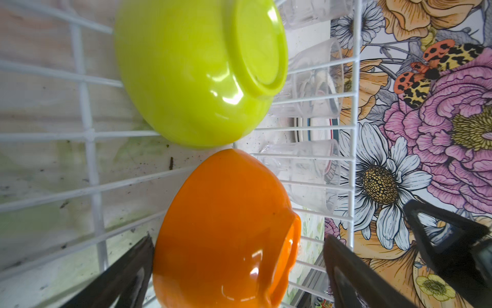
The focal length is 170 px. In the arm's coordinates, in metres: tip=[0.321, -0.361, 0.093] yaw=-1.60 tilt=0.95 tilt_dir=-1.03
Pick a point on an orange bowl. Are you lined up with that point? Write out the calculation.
Orange bowl: pixel (226, 226)
Spot straight below the gripper: (238, 248)
Error right in the picture ~ -0.010 m
Error up in the picture ~ 0.016 m
Picture right, in the arm's axes = (cos(yaw), sin(yaw)) = (cos(-1.60), sin(-1.60)) = (-0.029, -1.000)
Picture up, in the arm's axes = (-sin(yaw), cos(yaw)) = (1.000, -0.029)
Move = error right * picture right + error up * picture up = -0.010 * (-0.029, -1.000) + 0.016 * (1.000, -0.029) = (0.016, 0.010) m
Target = tip + move = (0.321, -0.361) + (0.016, 0.010) = (0.337, -0.351) m
Length of the move = sqrt(0.016**2 + 0.010**2) = 0.019 m
Lined up (within 0.02 m)? 0.019 < 0.02, so yes
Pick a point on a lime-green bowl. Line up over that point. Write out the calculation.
Lime-green bowl: pixel (197, 74)
Spot straight below the gripper: (238, 248)
Error right in the picture ~ -0.021 m
Error up in the picture ~ 0.083 m
Picture right, in the arm's axes = (cos(yaw), sin(yaw)) = (cos(-1.60), sin(-1.60)) = (-0.029, -1.000)
Picture up, in the arm's axes = (-sin(yaw), cos(yaw)) = (1.000, -0.029)
Move = error right * picture right + error up * picture up = -0.021 * (-0.029, -1.000) + 0.083 * (1.000, -0.029) = (0.084, 0.019) m
Target = tip + move = (0.321, -0.361) + (0.084, 0.019) = (0.405, -0.342) m
Length of the move = sqrt(0.084**2 + 0.019**2) = 0.086 m
Lined up before moving (within 0.02 m)? 0.086 >= 0.02, so no
